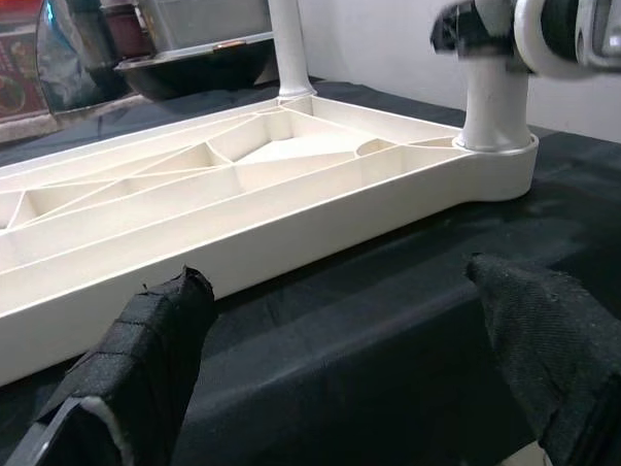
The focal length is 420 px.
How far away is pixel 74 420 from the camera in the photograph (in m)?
0.06

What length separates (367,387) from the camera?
0.19 metres

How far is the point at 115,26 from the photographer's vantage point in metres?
1.11

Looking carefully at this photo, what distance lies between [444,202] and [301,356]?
0.478 ft

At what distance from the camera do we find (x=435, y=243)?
0.24 meters

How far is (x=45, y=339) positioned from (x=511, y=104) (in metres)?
0.28

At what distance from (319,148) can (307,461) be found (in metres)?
0.30

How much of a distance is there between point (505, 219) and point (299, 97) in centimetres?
33.4

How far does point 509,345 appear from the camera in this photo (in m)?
0.09

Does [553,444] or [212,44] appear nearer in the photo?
[553,444]

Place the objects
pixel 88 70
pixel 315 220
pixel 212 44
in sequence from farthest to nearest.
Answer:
1. pixel 88 70
2. pixel 212 44
3. pixel 315 220

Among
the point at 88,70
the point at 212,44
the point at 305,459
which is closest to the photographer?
the point at 305,459

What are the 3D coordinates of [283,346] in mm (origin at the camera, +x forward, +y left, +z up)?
(190, 12, -52)

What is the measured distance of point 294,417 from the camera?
0.579 ft

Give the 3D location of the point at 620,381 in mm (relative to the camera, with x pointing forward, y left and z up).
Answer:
(60, -45, -22)

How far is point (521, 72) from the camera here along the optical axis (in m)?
0.25

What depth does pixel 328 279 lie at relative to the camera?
0.23 metres

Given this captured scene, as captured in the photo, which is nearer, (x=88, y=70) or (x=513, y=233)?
(x=513, y=233)

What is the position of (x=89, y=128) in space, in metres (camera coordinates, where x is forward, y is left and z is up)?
(0.763, 0.403, 0.190)

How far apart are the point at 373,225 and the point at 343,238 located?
2.1cm

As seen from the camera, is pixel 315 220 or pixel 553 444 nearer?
pixel 553 444

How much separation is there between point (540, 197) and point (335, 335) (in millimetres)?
179

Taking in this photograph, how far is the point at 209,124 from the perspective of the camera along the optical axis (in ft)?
1.59
